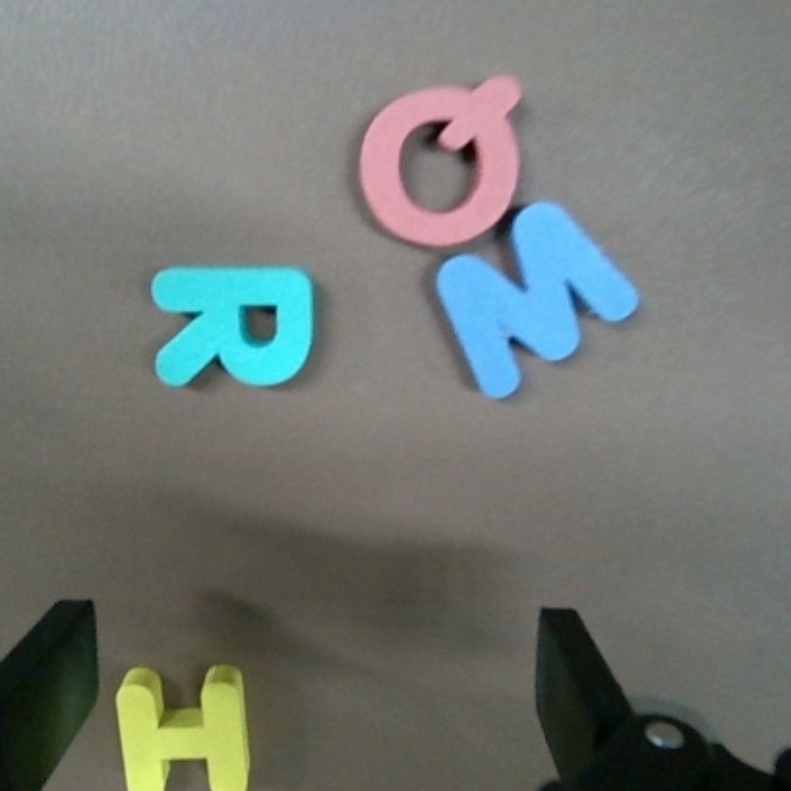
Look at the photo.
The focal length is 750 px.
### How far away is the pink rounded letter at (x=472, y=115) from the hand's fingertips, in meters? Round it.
0.12 meters

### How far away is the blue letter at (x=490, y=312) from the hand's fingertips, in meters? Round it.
0.08 meters

